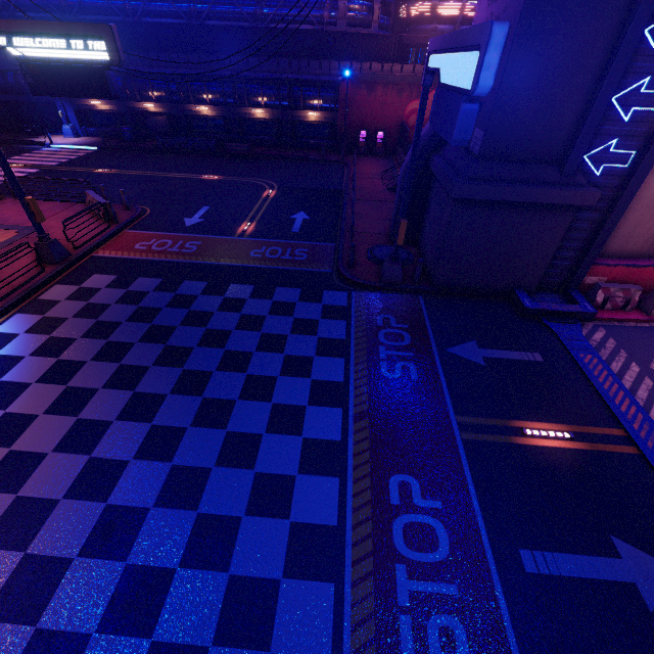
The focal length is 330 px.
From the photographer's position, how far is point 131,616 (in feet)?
17.0

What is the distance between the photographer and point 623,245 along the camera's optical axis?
1232cm

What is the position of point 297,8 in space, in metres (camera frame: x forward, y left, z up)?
(24.34, 2.17, 23.70)

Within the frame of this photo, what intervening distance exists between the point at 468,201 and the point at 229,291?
892 cm

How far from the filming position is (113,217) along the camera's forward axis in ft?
52.9

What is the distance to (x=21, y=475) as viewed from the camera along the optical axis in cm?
681

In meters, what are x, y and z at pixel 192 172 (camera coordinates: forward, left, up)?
(24.56, 10.09, 11.63)

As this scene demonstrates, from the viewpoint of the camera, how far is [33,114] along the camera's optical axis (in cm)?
3158

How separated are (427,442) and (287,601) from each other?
166 inches

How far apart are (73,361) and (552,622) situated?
1225 centimetres

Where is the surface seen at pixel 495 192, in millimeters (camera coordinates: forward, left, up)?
(10172, -5229, 4180)

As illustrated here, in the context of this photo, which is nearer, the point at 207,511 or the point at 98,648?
the point at 98,648

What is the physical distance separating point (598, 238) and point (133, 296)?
16.5m

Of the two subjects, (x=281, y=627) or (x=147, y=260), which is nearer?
(x=281, y=627)

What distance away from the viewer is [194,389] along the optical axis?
8703 mm

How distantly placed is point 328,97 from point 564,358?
29.1 metres

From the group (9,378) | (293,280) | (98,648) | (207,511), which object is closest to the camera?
(98,648)

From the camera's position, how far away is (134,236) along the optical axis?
15.7 m

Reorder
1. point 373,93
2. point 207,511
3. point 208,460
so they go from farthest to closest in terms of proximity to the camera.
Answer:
1. point 373,93
2. point 208,460
3. point 207,511

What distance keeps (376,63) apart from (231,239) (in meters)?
22.5

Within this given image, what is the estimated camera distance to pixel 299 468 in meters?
7.14

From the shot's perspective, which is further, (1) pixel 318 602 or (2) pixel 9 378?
(2) pixel 9 378

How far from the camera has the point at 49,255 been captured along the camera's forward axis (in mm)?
12898
